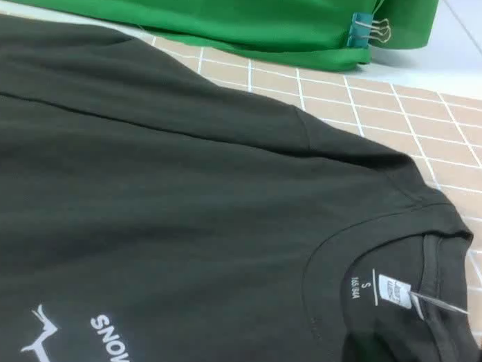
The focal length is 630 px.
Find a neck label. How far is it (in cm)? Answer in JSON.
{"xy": [395, 290], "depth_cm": 37.2}
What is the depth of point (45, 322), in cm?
30.9
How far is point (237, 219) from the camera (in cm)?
40.4
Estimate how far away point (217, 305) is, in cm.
34.0
